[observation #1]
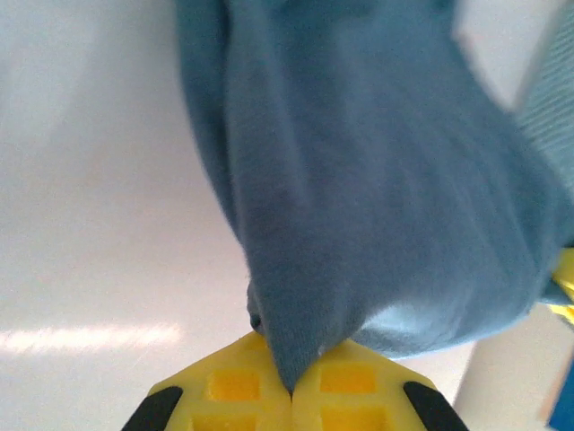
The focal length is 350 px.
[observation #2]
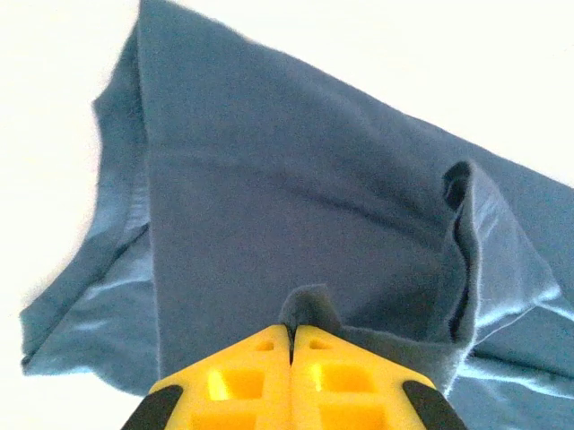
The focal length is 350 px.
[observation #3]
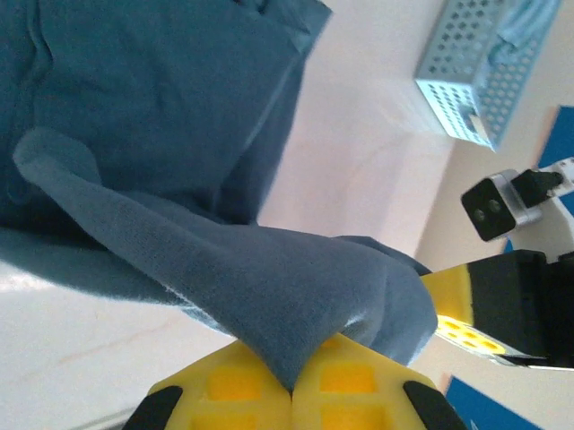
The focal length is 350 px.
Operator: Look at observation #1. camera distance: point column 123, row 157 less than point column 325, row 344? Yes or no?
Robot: no
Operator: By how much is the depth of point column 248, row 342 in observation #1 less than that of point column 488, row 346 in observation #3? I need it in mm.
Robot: 123 mm
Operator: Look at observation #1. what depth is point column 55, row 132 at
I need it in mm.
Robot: 141 mm
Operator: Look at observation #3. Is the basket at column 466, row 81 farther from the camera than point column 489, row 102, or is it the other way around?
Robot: point column 489, row 102
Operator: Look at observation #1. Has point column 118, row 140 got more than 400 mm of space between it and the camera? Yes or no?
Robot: no
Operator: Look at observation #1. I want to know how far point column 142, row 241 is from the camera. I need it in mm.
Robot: 176 mm
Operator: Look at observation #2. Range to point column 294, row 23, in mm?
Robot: 194 mm
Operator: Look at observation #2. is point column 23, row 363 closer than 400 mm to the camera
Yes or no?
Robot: yes
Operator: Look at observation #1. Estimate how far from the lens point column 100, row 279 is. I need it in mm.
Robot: 167 mm
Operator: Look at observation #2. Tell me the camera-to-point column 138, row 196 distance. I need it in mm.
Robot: 218 mm
